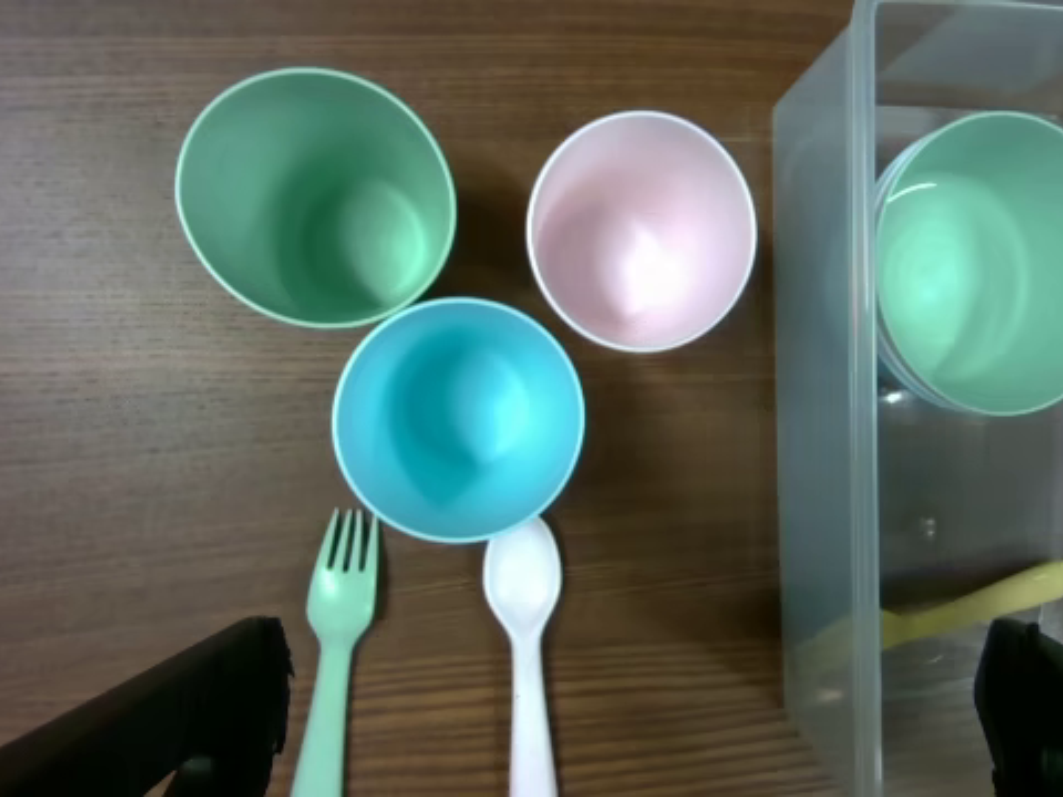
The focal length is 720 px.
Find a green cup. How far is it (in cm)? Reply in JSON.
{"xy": [1002, 222], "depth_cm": 32.8}
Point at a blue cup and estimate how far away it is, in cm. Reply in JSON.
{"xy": [461, 408], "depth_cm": 30.0}
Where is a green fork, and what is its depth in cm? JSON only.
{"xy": [348, 563], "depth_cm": 29.3}
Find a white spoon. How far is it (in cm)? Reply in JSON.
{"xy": [519, 561], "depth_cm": 30.7}
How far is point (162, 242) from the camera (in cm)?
27.6
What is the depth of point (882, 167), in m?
0.34
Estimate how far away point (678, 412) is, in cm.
32.5
